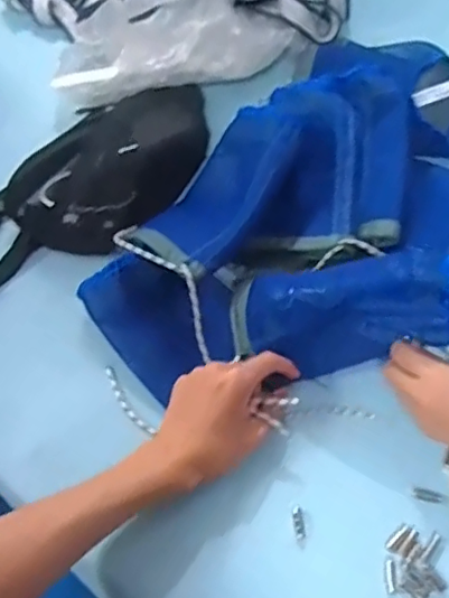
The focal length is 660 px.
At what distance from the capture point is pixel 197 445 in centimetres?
54.2

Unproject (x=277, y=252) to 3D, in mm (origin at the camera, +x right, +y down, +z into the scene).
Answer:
(55, -47, 691)

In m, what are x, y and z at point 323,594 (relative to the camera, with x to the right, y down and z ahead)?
(0.083, 0.250, 0.535)

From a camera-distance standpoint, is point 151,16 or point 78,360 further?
point 151,16

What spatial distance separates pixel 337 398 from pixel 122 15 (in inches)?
20.19

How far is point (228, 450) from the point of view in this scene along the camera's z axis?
56.0 cm

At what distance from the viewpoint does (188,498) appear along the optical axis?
0.56 metres

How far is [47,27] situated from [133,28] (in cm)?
18.9

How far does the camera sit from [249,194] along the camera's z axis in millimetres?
668

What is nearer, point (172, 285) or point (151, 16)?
point (172, 285)

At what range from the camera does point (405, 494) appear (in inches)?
22.88

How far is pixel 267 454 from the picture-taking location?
1.942 feet

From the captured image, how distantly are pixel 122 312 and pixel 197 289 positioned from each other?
79mm

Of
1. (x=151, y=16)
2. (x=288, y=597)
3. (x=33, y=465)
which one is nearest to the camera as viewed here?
(x=288, y=597)

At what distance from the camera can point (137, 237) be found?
658mm

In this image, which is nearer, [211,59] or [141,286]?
[141,286]

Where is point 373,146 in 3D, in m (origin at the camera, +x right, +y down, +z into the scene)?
(0.161, -0.163, 0.725)

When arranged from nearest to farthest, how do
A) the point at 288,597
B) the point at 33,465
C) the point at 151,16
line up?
the point at 288,597 < the point at 33,465 < the point at 151,16

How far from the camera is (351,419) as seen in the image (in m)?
0.62

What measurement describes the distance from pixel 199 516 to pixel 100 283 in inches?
9.42

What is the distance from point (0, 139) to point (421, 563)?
66.2 centimetres

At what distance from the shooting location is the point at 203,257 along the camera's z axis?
24.86 inches

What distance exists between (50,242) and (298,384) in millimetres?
306
